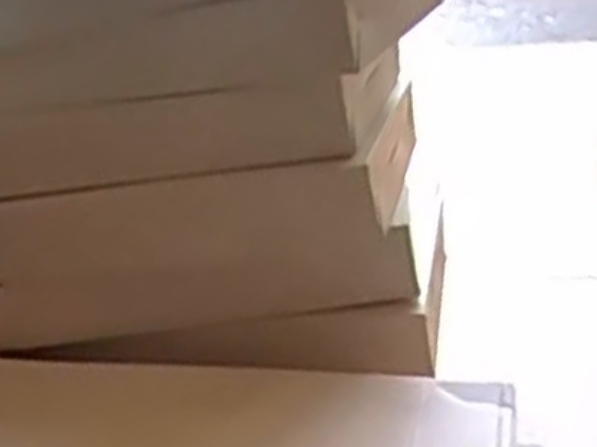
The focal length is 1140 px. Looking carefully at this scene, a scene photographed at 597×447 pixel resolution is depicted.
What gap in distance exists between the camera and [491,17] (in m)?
2.46

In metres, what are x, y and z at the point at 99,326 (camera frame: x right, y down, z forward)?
(-0.137, 0.072, 0.785)

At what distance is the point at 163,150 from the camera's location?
0.71 metres

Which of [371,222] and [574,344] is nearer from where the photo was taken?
[371,222]

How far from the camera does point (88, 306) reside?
778mm

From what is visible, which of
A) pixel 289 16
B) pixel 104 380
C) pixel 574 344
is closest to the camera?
pixel 289 16

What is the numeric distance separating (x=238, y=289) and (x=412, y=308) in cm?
11.3

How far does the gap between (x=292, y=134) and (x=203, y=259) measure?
0.385 feet

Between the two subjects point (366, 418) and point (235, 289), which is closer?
point (366, 418)

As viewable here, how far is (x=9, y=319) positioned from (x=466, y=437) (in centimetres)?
32.6

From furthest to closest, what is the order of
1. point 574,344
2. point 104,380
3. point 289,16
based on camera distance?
point 574,344 → point 104,380 → point 289,16

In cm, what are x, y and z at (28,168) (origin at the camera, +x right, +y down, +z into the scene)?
(-17.7, -3.6, 73.9)

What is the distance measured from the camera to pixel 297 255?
0.73 meters

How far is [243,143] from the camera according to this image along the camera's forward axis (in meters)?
0.69

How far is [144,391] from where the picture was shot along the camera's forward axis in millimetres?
705

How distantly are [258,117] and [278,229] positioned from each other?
8.4 cm

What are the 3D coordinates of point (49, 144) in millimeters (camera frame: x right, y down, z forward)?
(-159, -51, 722)

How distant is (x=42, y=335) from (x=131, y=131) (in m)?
0.18

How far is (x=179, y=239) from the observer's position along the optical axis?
0.74 metres

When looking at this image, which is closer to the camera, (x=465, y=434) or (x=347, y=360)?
(x=465, y=434)

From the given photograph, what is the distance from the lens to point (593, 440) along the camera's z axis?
1.34 metres

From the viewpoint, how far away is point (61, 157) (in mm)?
727

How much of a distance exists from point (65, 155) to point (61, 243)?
67 millimetres
